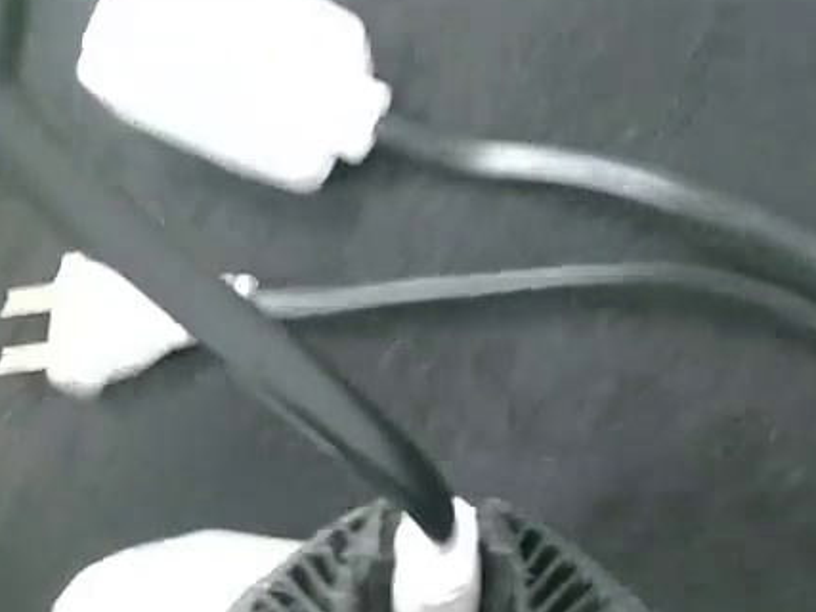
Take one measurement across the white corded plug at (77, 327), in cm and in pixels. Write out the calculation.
True size ≈ 2.5 cm
Endpoints: (52, 281), (108, 383)
Size in pixels = sqrt((108 - 52)^2 + (383 - 281)^2) = 116 px
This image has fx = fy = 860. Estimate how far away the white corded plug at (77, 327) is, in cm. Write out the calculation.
Distance from the camera = focal length * true size / size in pixels = 860 * 2.5 / 116 = 18.5 cm
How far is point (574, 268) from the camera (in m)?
0.17
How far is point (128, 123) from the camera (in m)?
0.18
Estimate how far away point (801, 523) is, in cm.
15.8
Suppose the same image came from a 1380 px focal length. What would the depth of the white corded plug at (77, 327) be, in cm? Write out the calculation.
Distance from the camera = focal length * true size / size in pixels = 1380 * 2.5 / 116 = 29.7 cm
